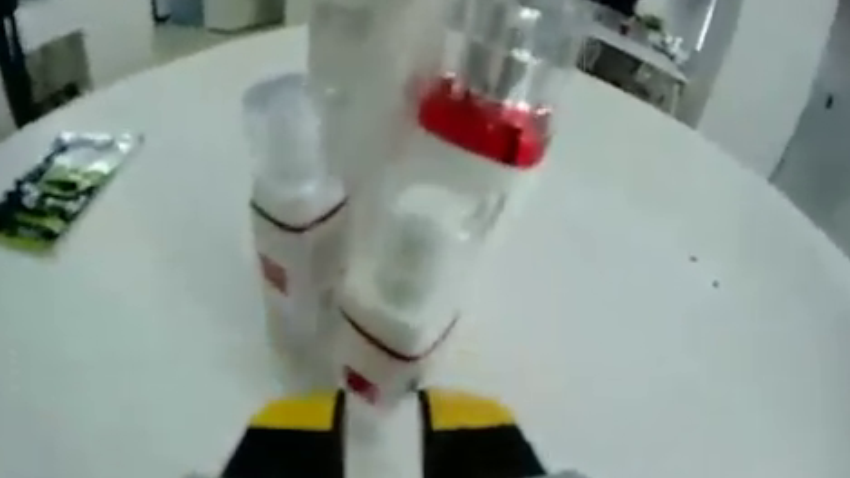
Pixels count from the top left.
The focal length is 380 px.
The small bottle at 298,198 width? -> roughly 3.2 centimeters
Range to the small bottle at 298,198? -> roughly 11.5 centimeters
